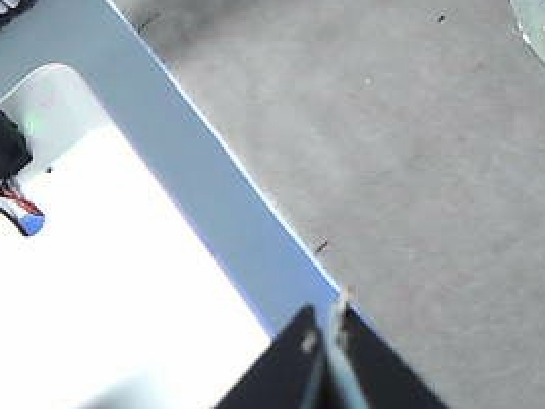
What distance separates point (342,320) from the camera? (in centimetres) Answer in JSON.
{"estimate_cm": 12.7}
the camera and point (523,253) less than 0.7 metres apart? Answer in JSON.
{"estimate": true}
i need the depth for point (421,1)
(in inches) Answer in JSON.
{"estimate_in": 21.9}
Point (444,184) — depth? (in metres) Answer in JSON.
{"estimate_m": 0.508}
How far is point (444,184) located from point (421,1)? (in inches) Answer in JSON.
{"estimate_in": 4.9}
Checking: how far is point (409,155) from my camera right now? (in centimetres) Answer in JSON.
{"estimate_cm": 52.2}
